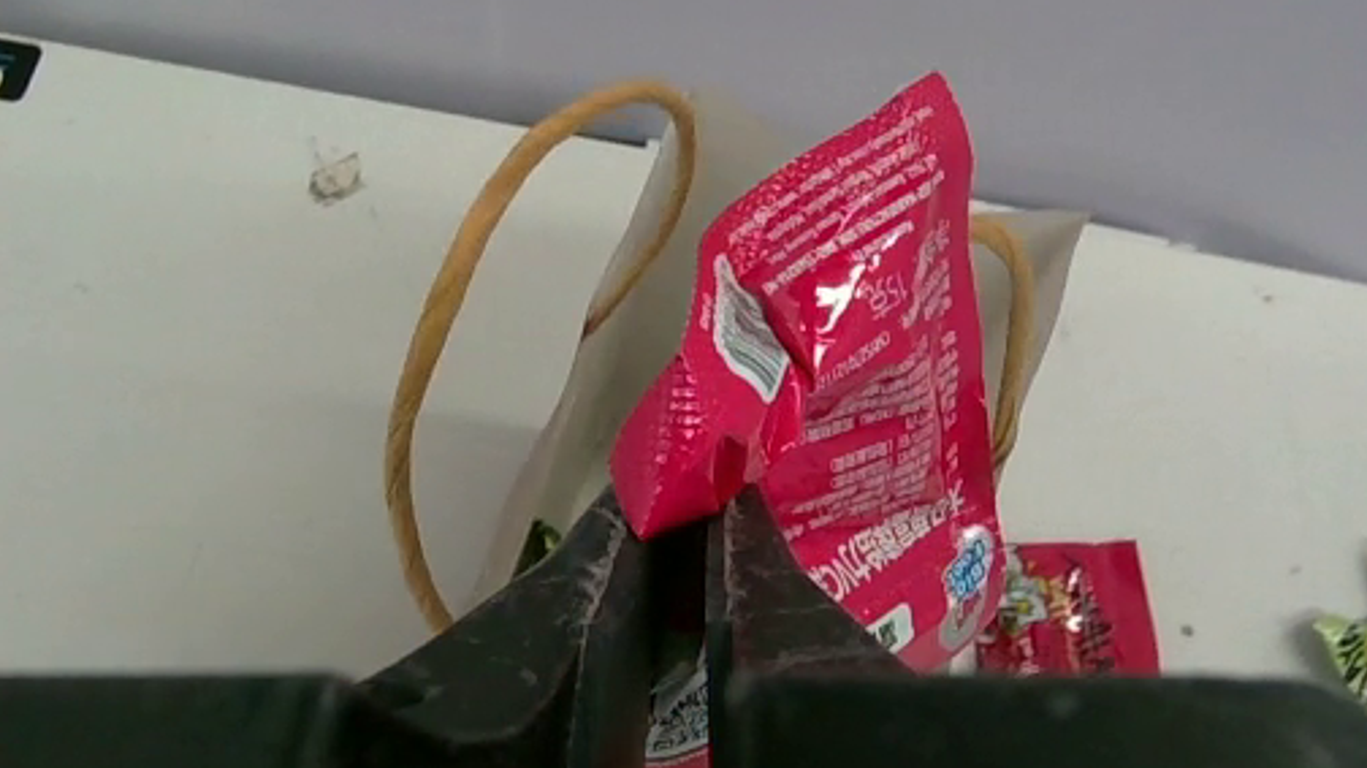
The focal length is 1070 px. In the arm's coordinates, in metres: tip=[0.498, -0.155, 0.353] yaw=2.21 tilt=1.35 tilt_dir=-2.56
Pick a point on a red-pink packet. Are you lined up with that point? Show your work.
Red-pink packet: at (828, 386)
Going straight down, the gripper lands at: (687, 504)
Offset right in the picture ≈ 0.015 m
Offset up in the picture ≈ 0.012 m
Picture right, in the arm's axes = (cos(yaw), sin(yaw)) = (cos(2.21), sin(2.21)) = (-0.597, 0.803)
Picture up, in the arm's axes = (-sin(yaw), cos(yaw)) = (-0.803, -0.597)
Move = offset right · picture right + offset up · picture up = 0.015 · (-0.597, 0.803) + 0.012 · (-0.803, -0.597) = (-0.019, 0.005) m
New position = tip + move = (0.498, -0.155) + (-0.019, 0.005) = (0.479, -0.150) m
Distance to move = √((-0.019)² + 0.005²) = 0.01965 m
Lined up (within 0.02 m)? 0.01965 < 0.02, so yes
